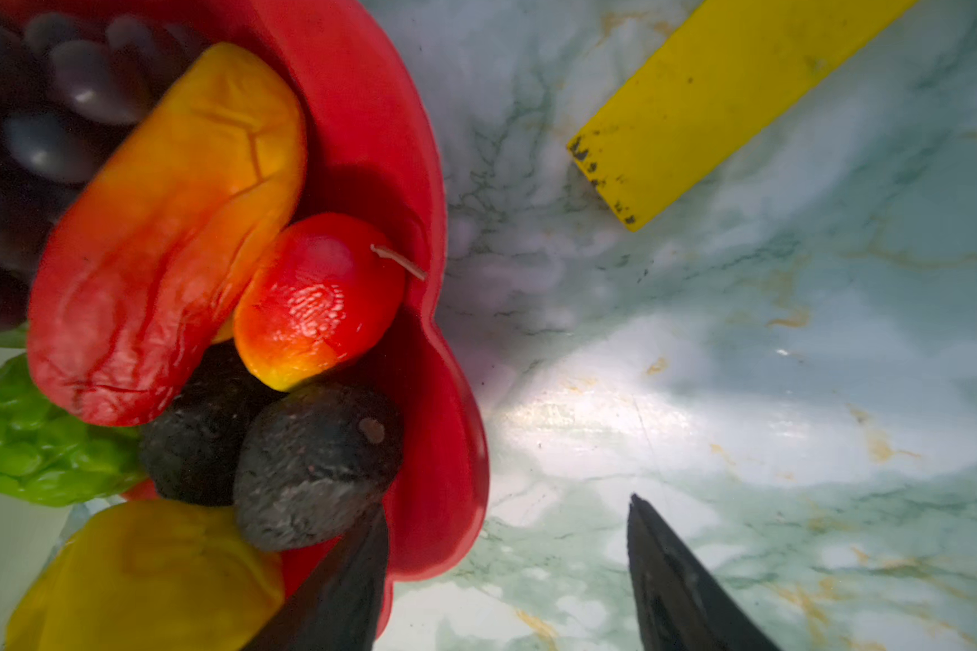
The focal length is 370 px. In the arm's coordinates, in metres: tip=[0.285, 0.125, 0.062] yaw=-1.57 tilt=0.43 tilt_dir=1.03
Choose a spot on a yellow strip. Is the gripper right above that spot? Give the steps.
Yellow strip: at (767, 37)
Where the gripper would land: (551, 416)
Error right in the picture ≈ 0.048 m
Error up in the picture ≈ 0.106 m
Picture right, in the arm's axes = (cos(yaw), sin(yaw)) = (cos(-1.57), sin(-1.57)) = (0.001, -1.000)
Picture up, in the arm's axes = (-sin(yaw), cos(yaw)) = (1.000, 0.001)
Move = error right × picture right + error up × picture up = 0.048 × (0.001, -1.000) + 0.106 × (1.000, 0.001) = (0.106, -0.048) m
New position = tip + move = (0.285, 0.125) + (0.106, -0.048) = (0.391, 0.077) m
Length of the move = √(0.106² + (-0.048)²) = 0.116 m
Lined up (within 0.02 m)? 0.116 ≥ 0.02, so no
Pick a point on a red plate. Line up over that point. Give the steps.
Red plate: at (306, 26)
Where the gripper would land: (551, 416)
Error right in the picture ≈ -0.058 m
Error up in the picture ≈ 0.114 m
Picture right, in the arm's axes = (cos(yaw), sin(yaw)) = (cos(-1.57), sin(-1.57)) = (0.001, -1.000)
Picture up, in the arm's axes = (-sin(yaw), cos(yaw)) = (1.000, 0.001)
Move = error right × picture right + error up × picture up = -0.058 × (0.001, -1.000) + 0.114 × (1.000, 0.001) = (0.114, 0.058) m
New position = tip + move = (0.285, 0.125) + (0.114, 0.058) = (0.399, 0.183) m
Length of the move = √(0.114² + 0.058²) = 0.128 m
Already lined up (within 0.02 m)? 0.128 ≥ 0.02, so no
